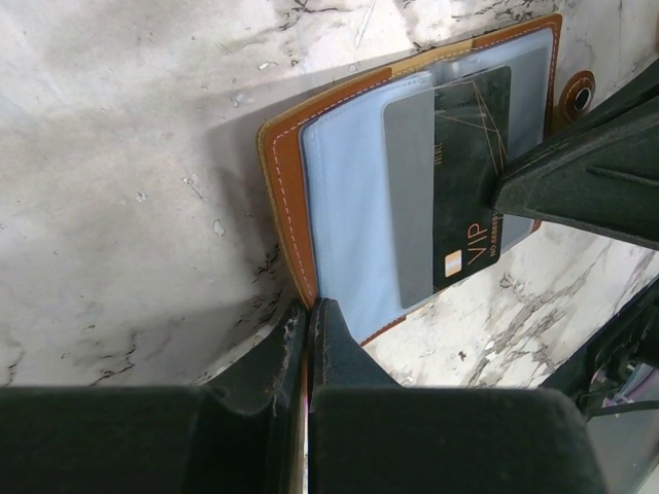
Give me the depth of the spot at <455, 142>. Round it. 6in.
What's the camera depth reading for the spot at <586, 331>? Round it. 14in.
What distance separates the spot at <455, 142> from the spot at <586, 331>? Round it. 11in.
the spot at <14, 129> or the spot at <443, 356> nearer to camera The spot at <14, 129>.
Which is nearest the camera out of the spot at <195, 239> and the spot at <338, 382>? The spot at <338, 382>.
the depth at the spot at <259, 24>? Round it. 5in.
